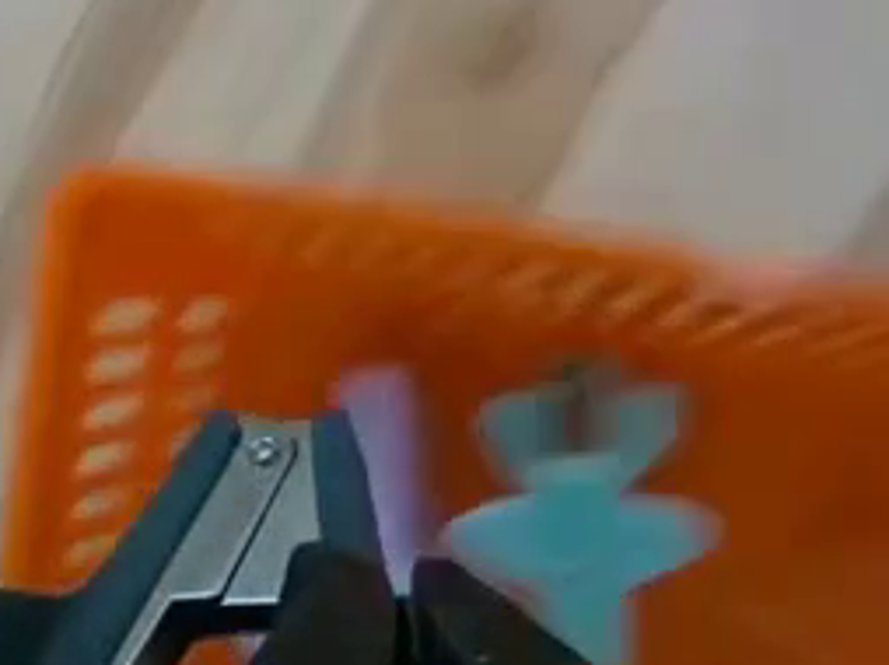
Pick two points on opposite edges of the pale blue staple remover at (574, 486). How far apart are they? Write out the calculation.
Physical size ≈ 4.7 cm
Edges: (483, 425), (686, 562)
Apparent size = √((686 − 483)² + (562 − 425)²) = 245 px
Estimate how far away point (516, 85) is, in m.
0.226
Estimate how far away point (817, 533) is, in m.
0.224
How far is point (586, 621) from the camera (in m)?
0.188
